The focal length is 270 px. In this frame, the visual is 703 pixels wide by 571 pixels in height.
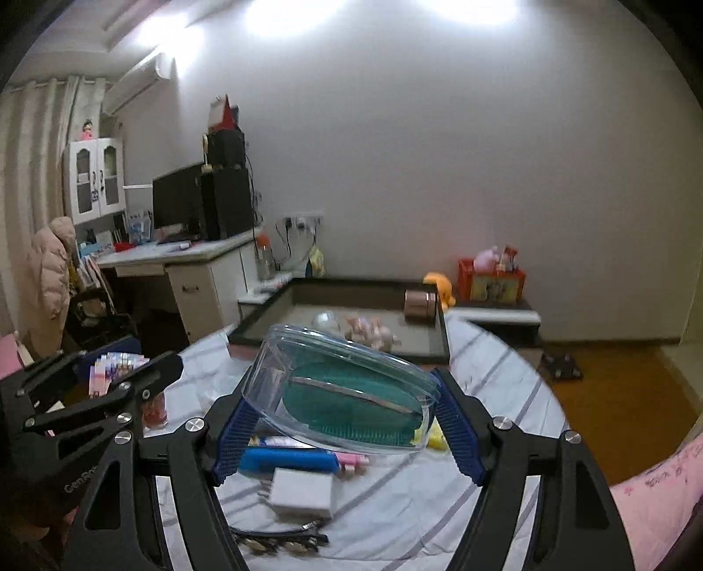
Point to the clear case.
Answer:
[347, 391]

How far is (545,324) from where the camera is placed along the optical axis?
53.47 inches

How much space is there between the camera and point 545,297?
1.298 meters

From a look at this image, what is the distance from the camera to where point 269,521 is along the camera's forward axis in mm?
158

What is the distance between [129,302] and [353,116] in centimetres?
206.6

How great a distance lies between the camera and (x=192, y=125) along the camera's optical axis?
131.2cm

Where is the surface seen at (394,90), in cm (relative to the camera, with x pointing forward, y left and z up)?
(105.4, -24.6, 106.9)

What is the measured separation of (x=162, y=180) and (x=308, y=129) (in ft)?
3.310

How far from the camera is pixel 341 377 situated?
0.085 metres

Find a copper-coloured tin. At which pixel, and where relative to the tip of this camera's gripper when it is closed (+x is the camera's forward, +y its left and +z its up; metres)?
(420, 306), offset (0.309, -0.121, 0.028)

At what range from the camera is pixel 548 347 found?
1.396 meters

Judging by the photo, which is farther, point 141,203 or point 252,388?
point 141,203

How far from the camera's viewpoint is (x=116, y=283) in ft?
4.777

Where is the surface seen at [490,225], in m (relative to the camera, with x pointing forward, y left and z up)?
(1.238, -0.752, 0.399)

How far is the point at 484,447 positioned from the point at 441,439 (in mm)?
190

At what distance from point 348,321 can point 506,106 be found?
4.751ft

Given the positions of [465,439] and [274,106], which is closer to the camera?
[465,439]

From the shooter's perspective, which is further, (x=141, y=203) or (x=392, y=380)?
(x=141, y=203)

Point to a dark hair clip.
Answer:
[281, 538]

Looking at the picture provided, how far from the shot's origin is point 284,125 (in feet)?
4.051

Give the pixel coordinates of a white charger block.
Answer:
[301, 492]
